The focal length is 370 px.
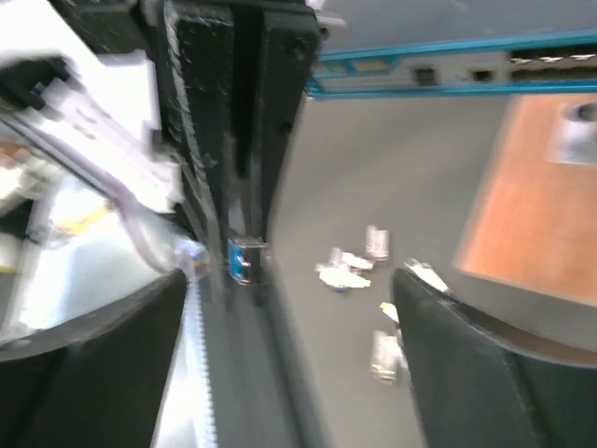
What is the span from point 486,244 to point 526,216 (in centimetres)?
5.8

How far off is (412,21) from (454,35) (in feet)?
0.119

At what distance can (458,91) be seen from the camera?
247 millimetres

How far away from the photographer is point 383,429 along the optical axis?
1.312ft

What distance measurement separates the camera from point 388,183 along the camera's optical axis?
1.873ft

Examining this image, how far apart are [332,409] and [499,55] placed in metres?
0.399

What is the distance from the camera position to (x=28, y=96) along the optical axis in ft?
1.280

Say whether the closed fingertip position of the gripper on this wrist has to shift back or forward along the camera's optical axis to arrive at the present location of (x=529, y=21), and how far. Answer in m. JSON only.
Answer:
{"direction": "forward", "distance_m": 0.050}

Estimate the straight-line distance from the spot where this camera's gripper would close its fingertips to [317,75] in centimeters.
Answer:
19.3

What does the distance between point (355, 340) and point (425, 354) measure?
36.5 cm

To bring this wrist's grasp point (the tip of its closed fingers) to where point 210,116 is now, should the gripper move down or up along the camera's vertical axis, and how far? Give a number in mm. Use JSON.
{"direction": "up", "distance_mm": 64}

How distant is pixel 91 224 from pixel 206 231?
0.891 meters

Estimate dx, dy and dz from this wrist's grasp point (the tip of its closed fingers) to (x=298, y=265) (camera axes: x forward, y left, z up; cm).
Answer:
(42.2, -0.5, -4.0)

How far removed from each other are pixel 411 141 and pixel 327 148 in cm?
15.5

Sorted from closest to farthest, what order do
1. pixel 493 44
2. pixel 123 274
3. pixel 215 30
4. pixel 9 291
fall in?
1. pixel 215 30
2. pixel 493 44
3. pixel 123 274
4. pixel 9 291

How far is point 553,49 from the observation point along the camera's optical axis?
19.4 centimetres

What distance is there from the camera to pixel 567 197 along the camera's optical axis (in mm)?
427

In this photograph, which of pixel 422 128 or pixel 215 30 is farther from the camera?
pixel 422 128

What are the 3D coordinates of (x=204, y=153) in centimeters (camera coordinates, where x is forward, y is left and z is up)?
(14.9, 3.8, 3.0)

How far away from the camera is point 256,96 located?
0.490 ft

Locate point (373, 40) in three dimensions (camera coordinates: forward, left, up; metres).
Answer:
(0.252, -0.052, 0.129)

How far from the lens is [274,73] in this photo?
142 millimetres

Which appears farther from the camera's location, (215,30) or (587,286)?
(587,286)

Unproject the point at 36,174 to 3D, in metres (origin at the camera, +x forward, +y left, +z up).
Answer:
(1.260, 0.912, 0.185)

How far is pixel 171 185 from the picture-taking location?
0.523m

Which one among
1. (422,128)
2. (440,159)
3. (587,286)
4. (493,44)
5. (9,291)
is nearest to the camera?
(493,44)

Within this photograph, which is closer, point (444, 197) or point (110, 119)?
point (110, 119)
